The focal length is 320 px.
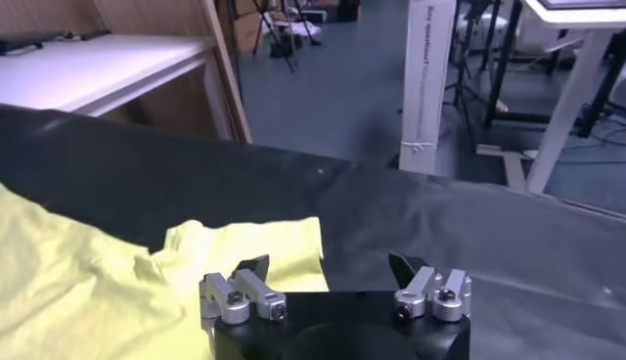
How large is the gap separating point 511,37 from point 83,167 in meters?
1.890

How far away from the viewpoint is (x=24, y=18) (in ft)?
5.270

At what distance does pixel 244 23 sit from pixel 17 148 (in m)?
3.445

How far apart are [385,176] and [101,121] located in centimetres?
52.9

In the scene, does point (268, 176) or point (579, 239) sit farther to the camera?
point (268, 176)

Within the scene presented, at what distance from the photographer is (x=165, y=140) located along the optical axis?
508mm

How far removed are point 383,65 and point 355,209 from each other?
299.3 cm

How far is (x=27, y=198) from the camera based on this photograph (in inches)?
16.49

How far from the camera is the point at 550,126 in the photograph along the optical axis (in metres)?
1.122

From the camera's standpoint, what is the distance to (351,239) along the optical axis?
1.034 ft

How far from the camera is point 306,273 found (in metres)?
0.286

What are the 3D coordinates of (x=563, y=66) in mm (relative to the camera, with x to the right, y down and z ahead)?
(2046, -980, 2606)

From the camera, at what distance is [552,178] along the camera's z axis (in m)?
1.540

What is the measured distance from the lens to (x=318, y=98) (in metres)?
2.573

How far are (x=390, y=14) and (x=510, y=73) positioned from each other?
270.0 cm

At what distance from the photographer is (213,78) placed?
114.2 centimetres

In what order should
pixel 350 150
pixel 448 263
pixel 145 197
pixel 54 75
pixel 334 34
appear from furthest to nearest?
pixel 334 34, pixel 350 150, pixel 54 75, pixel 145 197, pixel 448 263

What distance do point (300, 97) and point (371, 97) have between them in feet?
1.848

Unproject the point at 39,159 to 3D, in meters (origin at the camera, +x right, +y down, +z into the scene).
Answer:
(-0.429, -0.040, 0.496)

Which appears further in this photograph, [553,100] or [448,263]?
[553,100]

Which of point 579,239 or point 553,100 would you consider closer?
point 579,239

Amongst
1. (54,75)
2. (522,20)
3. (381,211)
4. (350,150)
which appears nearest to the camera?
(381,211)

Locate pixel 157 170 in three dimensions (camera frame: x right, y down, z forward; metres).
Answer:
(-0.216, -0.021, 0.443)
